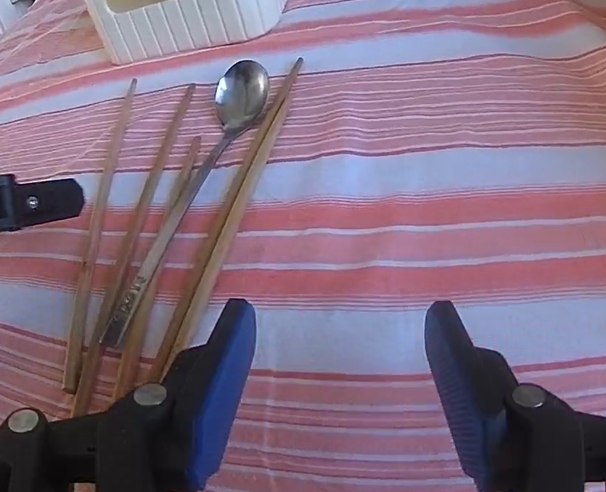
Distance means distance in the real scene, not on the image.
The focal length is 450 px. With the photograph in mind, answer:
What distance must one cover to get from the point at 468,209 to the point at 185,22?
10.09 inches

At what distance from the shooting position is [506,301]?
0.147m

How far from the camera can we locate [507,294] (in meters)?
0.149

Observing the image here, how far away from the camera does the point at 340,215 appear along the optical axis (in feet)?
0.621

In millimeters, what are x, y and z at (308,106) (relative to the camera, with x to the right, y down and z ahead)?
(3, -78, 244)

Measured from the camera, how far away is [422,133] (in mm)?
208

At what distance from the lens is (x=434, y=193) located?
0.606 feet

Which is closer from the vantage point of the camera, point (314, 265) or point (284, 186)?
point (314, 265)

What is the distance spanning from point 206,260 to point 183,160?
0.074 m

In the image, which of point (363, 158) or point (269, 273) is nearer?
point (269, 273)

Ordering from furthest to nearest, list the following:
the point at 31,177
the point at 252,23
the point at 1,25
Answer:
the point at 1,25 > the point at 252,23 > the point at 31,177

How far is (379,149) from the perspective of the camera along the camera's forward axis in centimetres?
20.8

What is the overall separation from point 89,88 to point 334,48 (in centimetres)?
20.6

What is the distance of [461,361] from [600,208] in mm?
119

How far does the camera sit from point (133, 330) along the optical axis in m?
0.174

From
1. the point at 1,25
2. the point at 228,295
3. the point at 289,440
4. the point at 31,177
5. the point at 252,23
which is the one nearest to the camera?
the point at 289,440

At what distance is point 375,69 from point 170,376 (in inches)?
8.70

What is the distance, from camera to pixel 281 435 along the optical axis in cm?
13.7

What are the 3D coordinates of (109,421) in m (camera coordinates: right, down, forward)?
(-0.037, 0.034, 0.074)

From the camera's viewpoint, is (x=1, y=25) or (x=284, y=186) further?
(x=1, y=25)

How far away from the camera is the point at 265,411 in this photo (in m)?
0.144

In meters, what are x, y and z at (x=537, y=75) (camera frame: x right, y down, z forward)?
(0.134, -0.095, 0.216)

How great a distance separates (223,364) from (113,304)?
11.1cm
